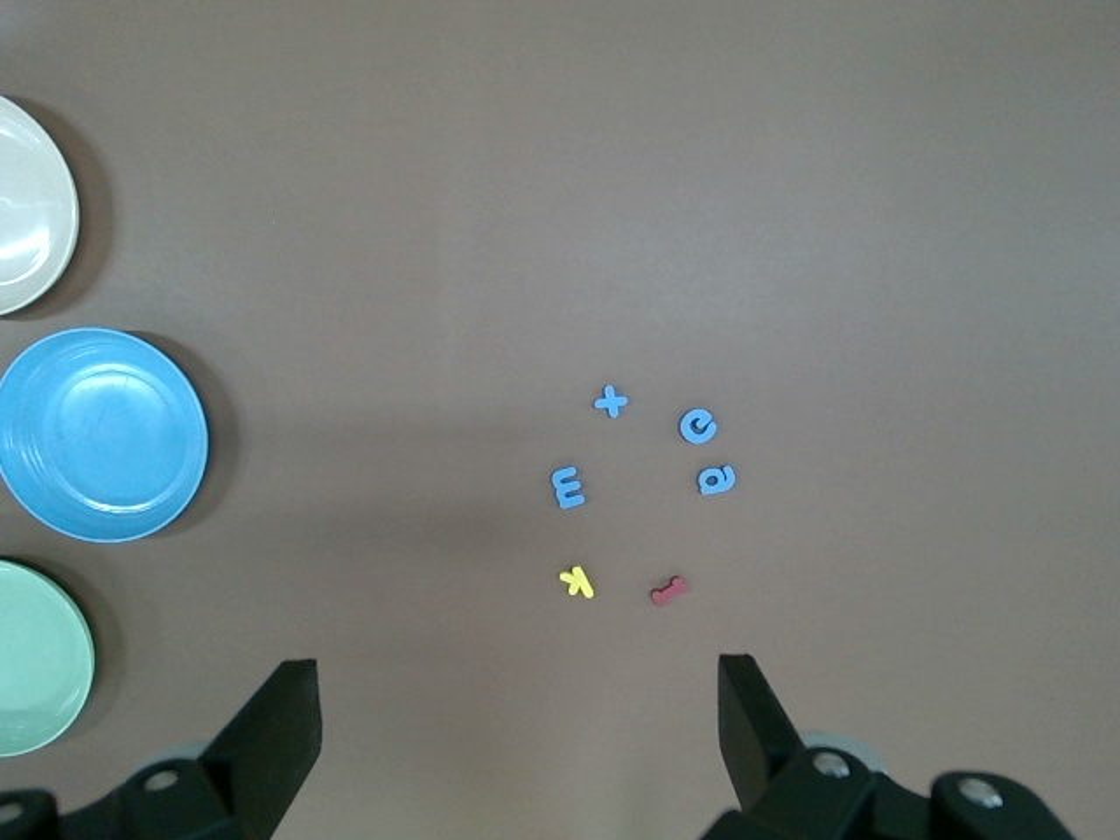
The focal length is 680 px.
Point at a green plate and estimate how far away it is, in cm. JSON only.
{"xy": [44, 630], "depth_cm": 64.7}
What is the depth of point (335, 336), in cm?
62.0
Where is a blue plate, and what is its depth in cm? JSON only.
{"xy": [102, 420], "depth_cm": 62.7}
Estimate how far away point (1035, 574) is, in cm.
63.4
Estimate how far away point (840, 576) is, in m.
0.639
